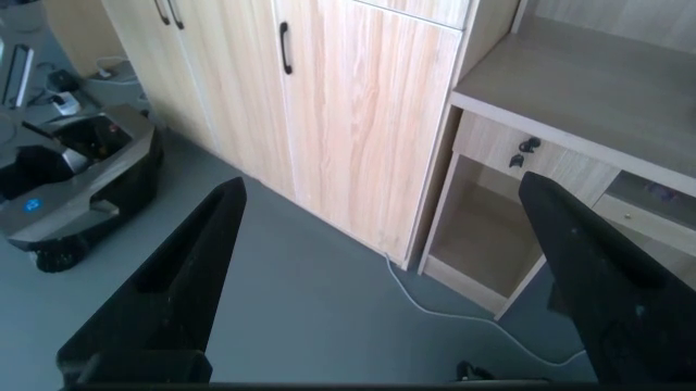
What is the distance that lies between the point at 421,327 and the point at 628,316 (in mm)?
1001

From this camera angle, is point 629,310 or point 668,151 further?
point 668,151

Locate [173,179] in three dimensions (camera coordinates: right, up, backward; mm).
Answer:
(-617, 80, -1290)

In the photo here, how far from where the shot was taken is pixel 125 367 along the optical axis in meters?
0.07

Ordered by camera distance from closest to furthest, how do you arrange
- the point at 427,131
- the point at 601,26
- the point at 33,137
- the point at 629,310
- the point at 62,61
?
the point at 629,310 < the point at 427,131 < the point at 601,26 < the point at 33,137 < the point at 62,61

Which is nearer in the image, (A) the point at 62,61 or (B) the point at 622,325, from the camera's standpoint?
(B) the point at 622,325

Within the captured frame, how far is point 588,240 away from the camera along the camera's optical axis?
0.10 meters

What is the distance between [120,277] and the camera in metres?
1.05

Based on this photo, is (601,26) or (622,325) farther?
(601,26)

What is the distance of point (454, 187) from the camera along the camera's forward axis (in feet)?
2.85

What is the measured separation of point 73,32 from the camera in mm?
1491

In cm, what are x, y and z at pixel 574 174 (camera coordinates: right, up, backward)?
(40.8, 4.9, -62.9)

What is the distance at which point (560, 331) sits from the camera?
1009 mm

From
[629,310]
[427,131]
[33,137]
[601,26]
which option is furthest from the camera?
[33,137]

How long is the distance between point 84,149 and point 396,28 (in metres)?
1.07

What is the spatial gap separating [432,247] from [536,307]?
0.37 metres

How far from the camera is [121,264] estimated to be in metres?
1.08

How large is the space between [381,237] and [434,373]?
38.8 cm

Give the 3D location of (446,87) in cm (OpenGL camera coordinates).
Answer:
(18.7, 21.0, -65.3)

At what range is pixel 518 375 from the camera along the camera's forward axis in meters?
0.94

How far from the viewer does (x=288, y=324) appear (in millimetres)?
1006

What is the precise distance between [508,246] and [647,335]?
106.7cm

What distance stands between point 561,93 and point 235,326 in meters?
0.95
